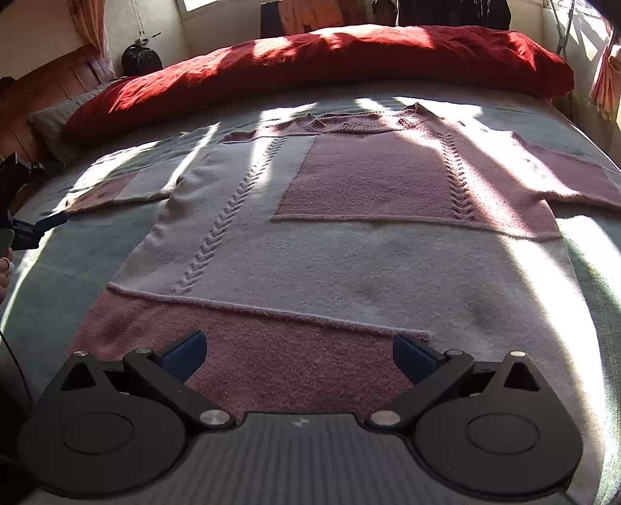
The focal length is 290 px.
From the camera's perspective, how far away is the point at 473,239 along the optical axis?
0.20m

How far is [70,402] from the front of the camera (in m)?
0.05

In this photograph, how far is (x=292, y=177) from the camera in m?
0.31

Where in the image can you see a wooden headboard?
(47, 86)

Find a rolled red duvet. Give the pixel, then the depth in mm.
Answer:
[311, 58], 570 mm

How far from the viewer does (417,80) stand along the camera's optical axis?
553 mm

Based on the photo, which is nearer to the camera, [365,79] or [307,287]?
[307,287]

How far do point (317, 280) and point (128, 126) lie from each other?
943 mm

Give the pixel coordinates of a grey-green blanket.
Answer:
(78, 253)

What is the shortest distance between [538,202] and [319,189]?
234 mm

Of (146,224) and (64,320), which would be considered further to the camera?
(146,224)

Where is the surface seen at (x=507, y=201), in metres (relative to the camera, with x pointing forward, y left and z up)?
(0.225, -0.203, 0.064)

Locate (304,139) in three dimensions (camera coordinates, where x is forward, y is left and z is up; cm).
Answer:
(38.3, -0.5, 18.1)

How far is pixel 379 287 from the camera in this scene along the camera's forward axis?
0.641ft

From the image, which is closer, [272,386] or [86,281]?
[272,386]

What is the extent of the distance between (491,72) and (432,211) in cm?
61.7

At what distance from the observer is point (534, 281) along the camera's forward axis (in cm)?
17.0

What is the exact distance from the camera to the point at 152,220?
0.33 metres

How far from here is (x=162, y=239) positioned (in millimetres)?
290

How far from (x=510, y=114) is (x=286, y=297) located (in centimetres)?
56.4
